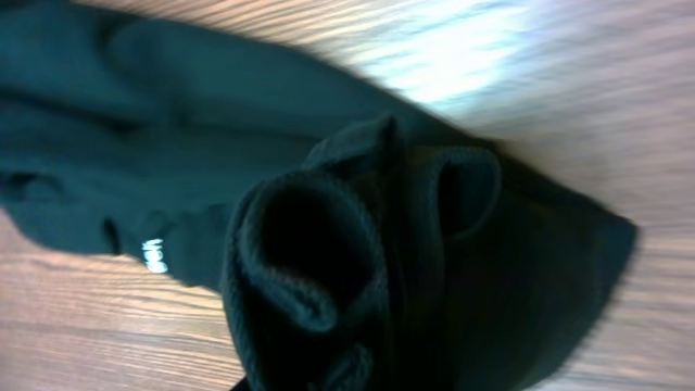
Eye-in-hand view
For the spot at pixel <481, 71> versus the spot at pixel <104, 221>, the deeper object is the spot at pixel <104, 221>.
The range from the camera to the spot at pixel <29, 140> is 22 cm.
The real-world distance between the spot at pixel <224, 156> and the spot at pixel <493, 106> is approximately 15 cm.
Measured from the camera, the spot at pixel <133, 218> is 24 cm away.
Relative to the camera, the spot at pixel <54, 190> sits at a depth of 24 cm.
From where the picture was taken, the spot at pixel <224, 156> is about 21 cm away.
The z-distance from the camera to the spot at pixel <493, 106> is 17 cm.
